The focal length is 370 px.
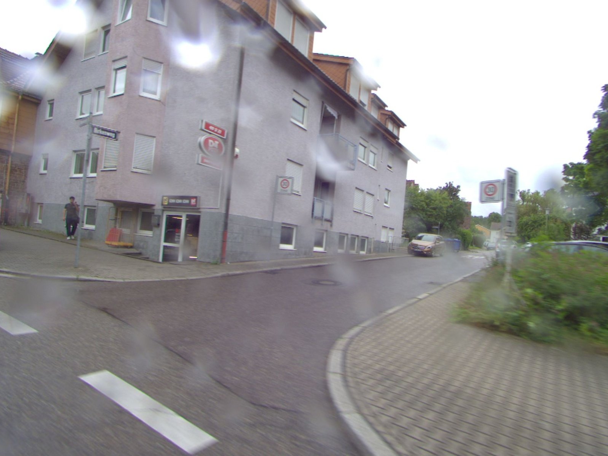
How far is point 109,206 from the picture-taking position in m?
16.3

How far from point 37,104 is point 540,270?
24.6m

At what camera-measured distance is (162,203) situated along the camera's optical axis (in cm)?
1411

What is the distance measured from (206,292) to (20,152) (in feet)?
60.8

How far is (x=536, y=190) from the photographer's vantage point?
66160 mm

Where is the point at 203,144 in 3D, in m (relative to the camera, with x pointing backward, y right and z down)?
(-11.78, -3.14, -2.50)

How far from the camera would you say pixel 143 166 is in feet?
46.9

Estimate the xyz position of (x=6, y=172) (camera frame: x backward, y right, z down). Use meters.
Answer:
(-19.97, -15.69, -2.81)

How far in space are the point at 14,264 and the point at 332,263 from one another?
10742mm

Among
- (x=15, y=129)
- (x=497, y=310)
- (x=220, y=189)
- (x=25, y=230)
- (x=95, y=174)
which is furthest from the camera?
(x=15, y=129)

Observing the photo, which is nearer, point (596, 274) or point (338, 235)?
point (596, 274)

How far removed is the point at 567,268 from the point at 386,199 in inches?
893

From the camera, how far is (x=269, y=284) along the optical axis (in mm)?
10013

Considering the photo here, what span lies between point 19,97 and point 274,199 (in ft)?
51.5

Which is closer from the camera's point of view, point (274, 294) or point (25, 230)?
point (274, 294)

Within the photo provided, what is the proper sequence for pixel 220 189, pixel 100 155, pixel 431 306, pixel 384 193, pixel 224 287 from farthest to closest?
pixel 384 193 > pixel 100 155 > pixel 220 189 > pixel 224 287 > pixel 431 306

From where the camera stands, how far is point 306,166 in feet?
54.4

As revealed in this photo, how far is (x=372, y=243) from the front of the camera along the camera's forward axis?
23268 mm

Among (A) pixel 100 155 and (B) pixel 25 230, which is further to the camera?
(B) pixel 25 230

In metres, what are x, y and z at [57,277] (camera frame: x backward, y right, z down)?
(-8.21, -5.40, 1.05)

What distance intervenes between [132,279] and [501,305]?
8059 millimetres

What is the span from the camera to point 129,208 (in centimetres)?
1561

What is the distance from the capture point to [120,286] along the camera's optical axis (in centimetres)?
812
